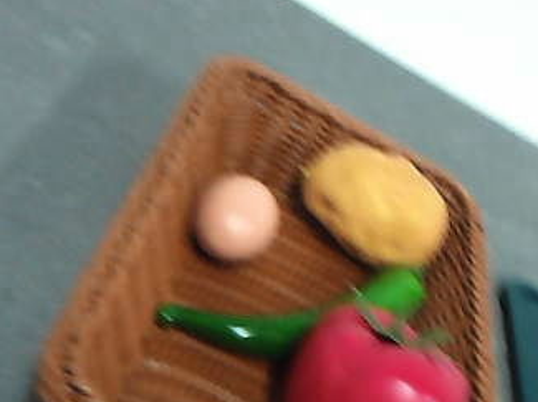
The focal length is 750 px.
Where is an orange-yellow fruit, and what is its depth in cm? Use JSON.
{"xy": [373, 204], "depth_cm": 42.3}
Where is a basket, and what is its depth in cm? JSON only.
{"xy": [149, 384], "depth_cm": 33.2}
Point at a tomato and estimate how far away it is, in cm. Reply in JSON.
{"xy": [373, 397], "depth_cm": 30.2}
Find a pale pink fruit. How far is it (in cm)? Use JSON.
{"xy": [237, 214], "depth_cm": 37.7}
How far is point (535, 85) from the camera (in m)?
0.756
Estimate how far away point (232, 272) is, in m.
0.404
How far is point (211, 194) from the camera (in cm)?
38.0
